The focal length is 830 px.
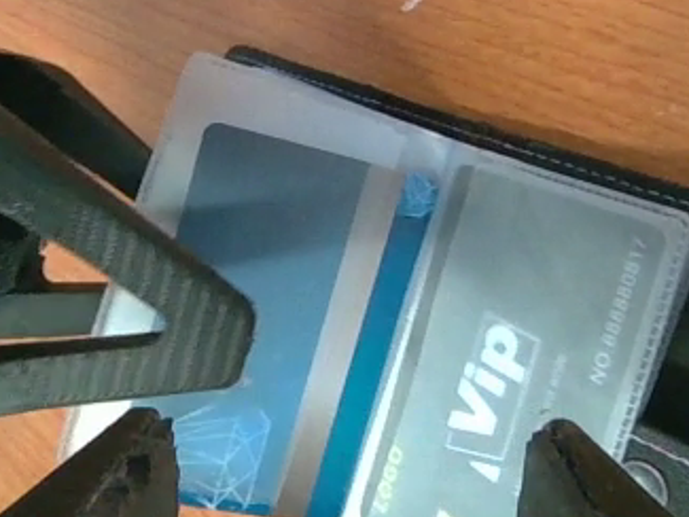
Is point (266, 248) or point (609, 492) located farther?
point (266, 248)

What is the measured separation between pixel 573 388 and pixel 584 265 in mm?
22

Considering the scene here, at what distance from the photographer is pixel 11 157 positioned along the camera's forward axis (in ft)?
0.425

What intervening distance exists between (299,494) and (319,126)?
8.3cm

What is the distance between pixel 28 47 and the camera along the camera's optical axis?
0.298 m

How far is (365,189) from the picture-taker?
0.583 ft

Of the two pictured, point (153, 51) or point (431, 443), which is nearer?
point (431, 443)

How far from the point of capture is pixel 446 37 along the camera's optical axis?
196 millimetres

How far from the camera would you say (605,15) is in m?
0.173

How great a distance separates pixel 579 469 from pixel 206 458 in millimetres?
114

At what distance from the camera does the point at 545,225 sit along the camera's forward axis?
6.41 inches

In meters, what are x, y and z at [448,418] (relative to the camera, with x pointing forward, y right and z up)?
(0.176, 0.022, -0.033)

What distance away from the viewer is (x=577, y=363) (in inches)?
6.05

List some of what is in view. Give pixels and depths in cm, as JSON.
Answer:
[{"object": "grey VIP card", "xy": [548, 342], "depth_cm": 15.9}, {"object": "blue credit card", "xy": [285, 278], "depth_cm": 17.6}]

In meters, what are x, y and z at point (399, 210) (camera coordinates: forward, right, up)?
(0.182, 0.012, 0.011)

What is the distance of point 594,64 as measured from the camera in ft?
0.573

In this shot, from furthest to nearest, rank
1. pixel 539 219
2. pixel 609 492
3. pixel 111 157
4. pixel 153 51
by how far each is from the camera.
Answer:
pixel 153 51
pixel 111 157
pixel 539 219
pixel 609 492
